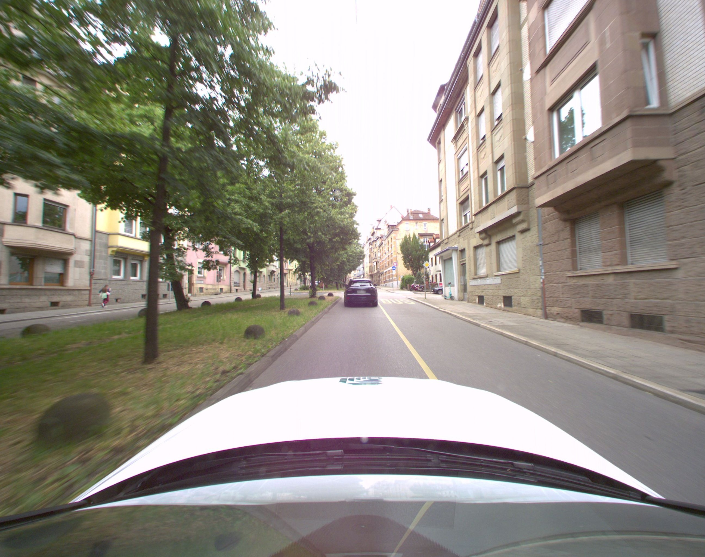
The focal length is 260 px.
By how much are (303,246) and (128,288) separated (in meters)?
14.0

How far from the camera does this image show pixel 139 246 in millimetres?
21123

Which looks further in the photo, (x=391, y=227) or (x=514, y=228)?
(x=391, y=227)

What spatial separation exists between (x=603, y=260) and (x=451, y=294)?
11415 mm

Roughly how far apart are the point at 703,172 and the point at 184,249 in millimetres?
14965

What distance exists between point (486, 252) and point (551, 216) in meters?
4.98

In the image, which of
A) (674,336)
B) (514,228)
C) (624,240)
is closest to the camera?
(674,336)

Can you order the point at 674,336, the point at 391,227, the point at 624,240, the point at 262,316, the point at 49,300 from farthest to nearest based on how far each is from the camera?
the point at 391,227 > the point at 49,300 > the point at 262,316 > the point at 624,240 > the point at 674,336

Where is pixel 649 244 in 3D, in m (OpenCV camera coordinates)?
(6.83, -0.74, 6.16)

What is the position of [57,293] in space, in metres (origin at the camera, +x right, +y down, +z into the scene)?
(-18.10, 0.95, 15.93)

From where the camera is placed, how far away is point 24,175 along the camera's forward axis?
3.47 m

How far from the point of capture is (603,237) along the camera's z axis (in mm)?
7115

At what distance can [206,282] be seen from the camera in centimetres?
3125

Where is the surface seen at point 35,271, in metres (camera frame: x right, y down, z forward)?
(-21.75, -0.36, 17.81)

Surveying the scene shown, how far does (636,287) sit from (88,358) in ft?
37.6

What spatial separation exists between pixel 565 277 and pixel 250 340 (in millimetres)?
9543

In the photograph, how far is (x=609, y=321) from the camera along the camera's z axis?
7004 mm

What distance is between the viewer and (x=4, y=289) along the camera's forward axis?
44.3 ft

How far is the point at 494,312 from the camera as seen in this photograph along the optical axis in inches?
451

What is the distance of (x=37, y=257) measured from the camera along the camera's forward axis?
15022 millimetres

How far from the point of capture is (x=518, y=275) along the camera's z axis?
11.1m

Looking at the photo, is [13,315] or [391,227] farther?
[391,227]
